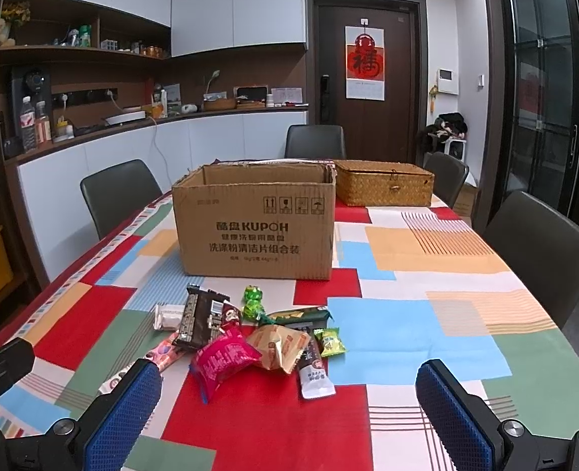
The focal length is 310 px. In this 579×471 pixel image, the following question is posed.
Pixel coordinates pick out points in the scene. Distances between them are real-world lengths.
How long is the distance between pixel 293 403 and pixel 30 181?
1.16 metres

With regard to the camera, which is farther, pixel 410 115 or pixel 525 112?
pixel 410 115

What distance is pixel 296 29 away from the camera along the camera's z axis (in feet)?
6.03

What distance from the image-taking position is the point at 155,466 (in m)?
0.19

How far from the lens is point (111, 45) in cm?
152.7

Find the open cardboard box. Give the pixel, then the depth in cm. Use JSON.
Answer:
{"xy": [257, 229], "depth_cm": 43.2}

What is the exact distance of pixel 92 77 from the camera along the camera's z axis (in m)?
1.52

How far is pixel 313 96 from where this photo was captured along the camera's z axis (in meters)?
2.31

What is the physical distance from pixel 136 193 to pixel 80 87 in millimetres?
1085

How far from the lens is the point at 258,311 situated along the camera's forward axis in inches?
14.35

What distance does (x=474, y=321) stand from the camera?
0.35 meters

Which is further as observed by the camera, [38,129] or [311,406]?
[38,129]

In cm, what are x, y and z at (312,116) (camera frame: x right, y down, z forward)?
(17.5, -93.5, 230.5)

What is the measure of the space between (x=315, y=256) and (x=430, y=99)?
2.37 metres

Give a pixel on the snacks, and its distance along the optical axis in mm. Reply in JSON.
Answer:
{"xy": [254, 338], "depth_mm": 309}

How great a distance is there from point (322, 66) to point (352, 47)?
12.50 inches

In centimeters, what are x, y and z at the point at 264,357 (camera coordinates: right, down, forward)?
(-2.5, 11.9, 28.8)

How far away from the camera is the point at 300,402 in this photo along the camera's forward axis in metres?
0.26

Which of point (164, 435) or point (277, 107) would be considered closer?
point (164, 435)
